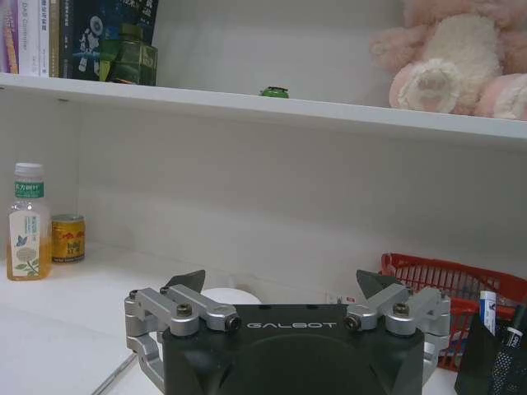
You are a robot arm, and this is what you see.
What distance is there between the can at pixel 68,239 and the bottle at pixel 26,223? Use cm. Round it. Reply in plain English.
Between the can at pixel 68,239 and the bottle at pixel 26,223, the distance is 10 cm.

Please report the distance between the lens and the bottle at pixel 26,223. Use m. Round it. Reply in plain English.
The bottle at pixel 26,223 sits 0.55 m from the camera.

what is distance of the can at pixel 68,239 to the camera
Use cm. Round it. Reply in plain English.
The estimated depth of the can at pixel 68,239 from the camera is 64 cm.

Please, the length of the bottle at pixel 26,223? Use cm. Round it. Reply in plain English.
The longest side of the bottle at pixel 26,223 is approximately 21 cm.

